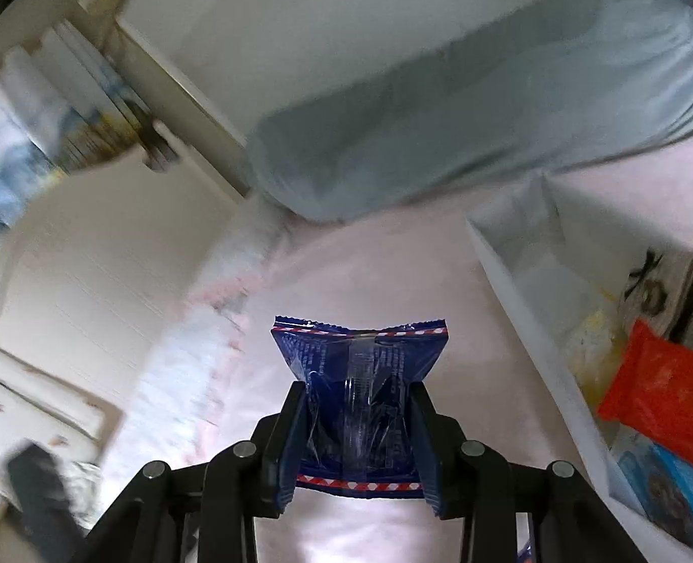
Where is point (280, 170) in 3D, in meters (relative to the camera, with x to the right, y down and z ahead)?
(-0.157, -0.269, 0.706)

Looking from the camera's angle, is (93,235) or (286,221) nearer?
(93,235)

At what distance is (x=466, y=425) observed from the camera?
0.819 ft

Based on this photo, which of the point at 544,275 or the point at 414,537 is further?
the point at 544,275

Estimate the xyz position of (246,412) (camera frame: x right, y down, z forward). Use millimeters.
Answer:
(-182, 231, 505)

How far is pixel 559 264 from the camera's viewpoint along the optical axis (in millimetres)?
286

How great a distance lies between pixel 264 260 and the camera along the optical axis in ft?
3.12

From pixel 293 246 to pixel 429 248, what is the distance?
0.53m

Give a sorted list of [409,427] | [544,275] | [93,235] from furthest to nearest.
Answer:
[93,235]
[544,275]
[409,427]

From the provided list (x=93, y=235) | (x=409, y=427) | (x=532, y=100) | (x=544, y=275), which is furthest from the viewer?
(x=93, y=235)

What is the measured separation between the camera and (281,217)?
1034 millimetres

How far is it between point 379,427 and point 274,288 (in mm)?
707

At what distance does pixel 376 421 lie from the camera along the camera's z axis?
4.27 inches

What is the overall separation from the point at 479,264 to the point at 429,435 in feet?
1.11

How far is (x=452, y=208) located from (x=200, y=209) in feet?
2.64

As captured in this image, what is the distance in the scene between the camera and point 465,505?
6.1 centimetres

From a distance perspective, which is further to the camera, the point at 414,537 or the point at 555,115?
the point at 555,115

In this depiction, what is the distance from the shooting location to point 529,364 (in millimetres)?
249

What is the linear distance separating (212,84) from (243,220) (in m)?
0.47

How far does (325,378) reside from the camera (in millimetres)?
113

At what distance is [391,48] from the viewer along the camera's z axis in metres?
0.62

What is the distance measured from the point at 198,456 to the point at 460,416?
1.657 ft

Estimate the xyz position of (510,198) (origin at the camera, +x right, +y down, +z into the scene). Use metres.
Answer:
(0.184, -0.098, 0.309)
